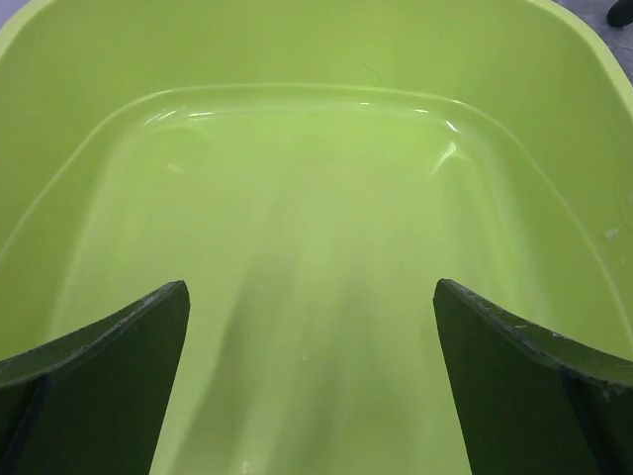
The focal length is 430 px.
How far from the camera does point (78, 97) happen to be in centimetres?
21.6

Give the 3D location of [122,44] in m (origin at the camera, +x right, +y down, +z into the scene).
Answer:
(-0.101, -0.100, 0.221)

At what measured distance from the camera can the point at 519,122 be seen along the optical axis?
234 mm

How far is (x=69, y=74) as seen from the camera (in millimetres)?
208

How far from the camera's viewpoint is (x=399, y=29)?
0.234m

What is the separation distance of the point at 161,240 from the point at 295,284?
7.4 centimetres

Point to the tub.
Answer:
[287, 40]

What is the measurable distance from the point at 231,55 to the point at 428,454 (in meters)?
0.228

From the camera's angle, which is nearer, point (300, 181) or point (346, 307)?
point (346, 307)

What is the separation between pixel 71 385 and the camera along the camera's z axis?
0.077 metres

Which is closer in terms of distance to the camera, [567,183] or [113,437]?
[113,437]

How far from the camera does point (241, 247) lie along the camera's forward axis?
0.226 meters

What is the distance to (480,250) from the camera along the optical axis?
22.9cm

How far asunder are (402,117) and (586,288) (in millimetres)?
142

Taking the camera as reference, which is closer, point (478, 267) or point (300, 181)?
point (478, 267)

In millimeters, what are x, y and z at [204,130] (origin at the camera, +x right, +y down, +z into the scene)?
(-68, -65, 260)

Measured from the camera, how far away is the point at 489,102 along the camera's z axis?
245 mm

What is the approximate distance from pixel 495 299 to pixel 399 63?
14.2 centimetres
